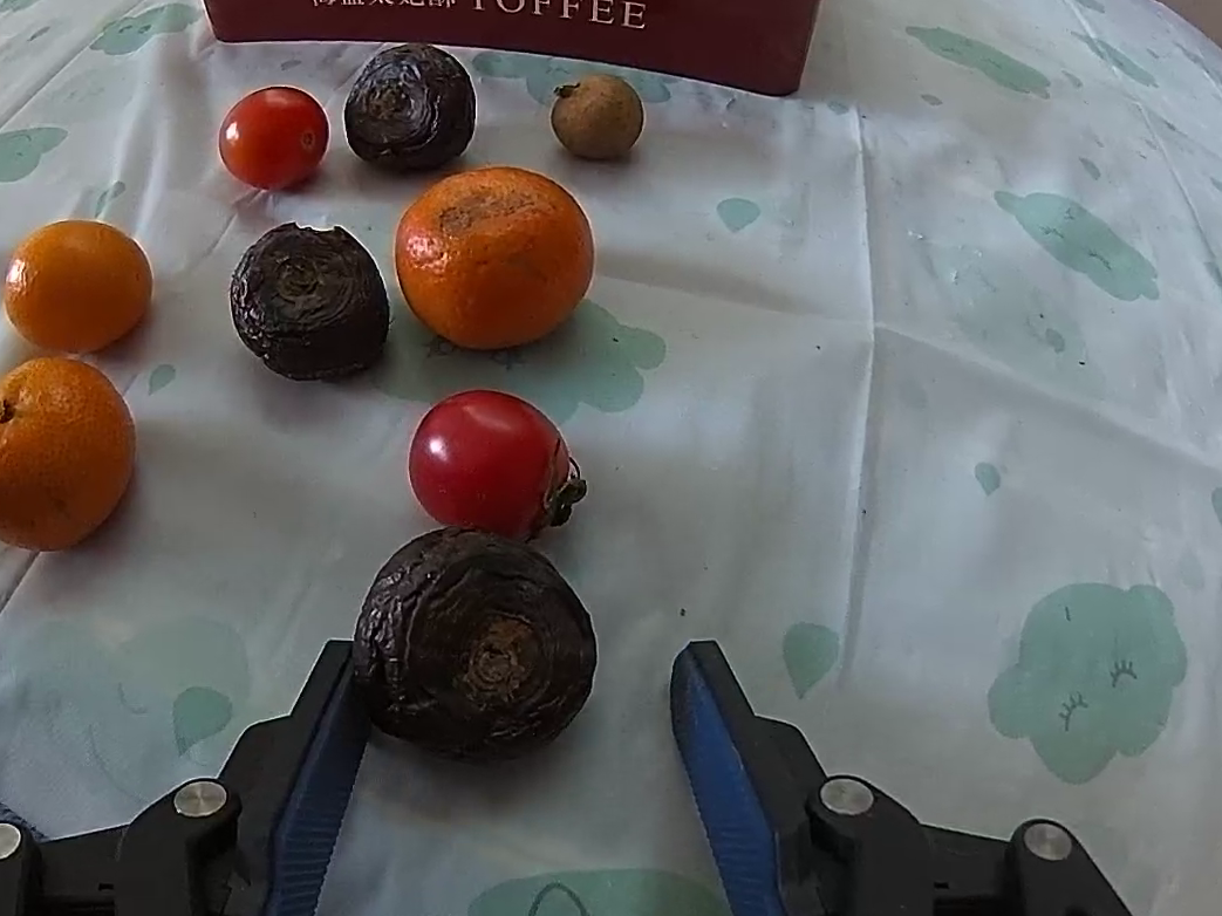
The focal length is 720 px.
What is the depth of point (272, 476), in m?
0.15
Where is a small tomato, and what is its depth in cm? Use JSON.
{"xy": [273, 137], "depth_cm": 17.2}
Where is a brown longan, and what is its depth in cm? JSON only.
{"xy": [598, 116], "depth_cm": 17.5}
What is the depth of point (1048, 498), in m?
0.14
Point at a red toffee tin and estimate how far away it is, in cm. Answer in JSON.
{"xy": [525, 14], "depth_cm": 20.8}
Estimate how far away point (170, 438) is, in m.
0.15
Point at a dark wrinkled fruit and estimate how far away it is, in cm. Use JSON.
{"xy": [478, 658], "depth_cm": 10.3}
